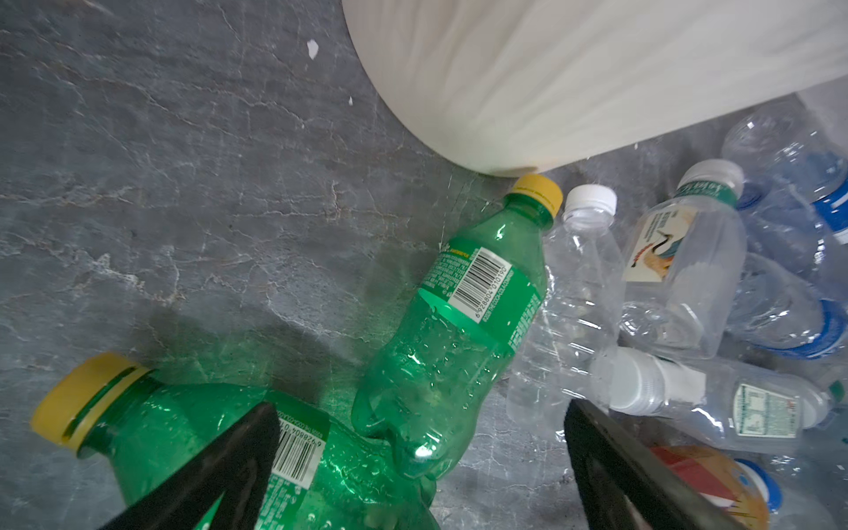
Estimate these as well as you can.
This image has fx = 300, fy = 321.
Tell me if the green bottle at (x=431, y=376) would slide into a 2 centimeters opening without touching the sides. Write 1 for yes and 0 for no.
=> 0
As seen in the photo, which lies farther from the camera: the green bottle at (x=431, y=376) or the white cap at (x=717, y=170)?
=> The white cap.
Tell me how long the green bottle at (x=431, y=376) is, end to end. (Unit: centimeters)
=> About 15.6 centimeters.
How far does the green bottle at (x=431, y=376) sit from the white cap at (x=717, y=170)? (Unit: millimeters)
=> About 283 millimeters.
